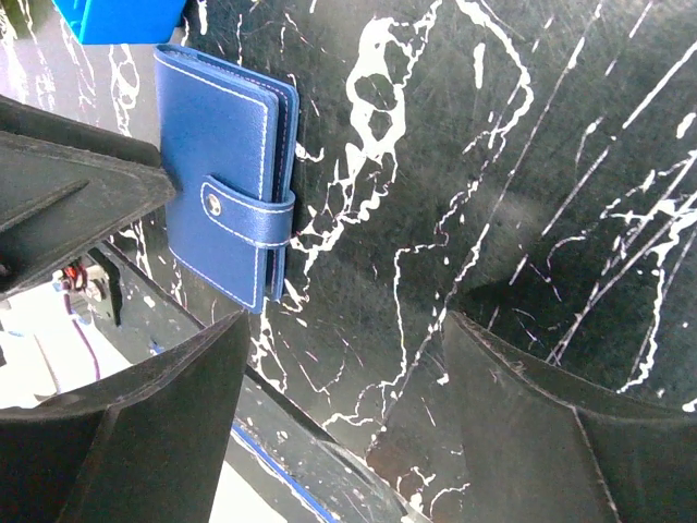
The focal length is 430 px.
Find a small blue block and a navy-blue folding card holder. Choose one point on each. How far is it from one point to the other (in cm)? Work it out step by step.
Small blue block: at (98, 22), depth ≈ 15.4 cm
Navy-blue folding card holder: at (229, 119), depth ≈ 16.4 cm
Difference across the image ≈ 5.6 cm
Depth difference = 16.4 - 15.4 = 1.0 cm
Total distance = √(difference across the image² + depth difference²) = √(5.6² + 1.0²) = 5.7 cm
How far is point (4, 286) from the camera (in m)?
0.167
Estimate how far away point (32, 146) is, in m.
0.158
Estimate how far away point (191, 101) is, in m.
0.173
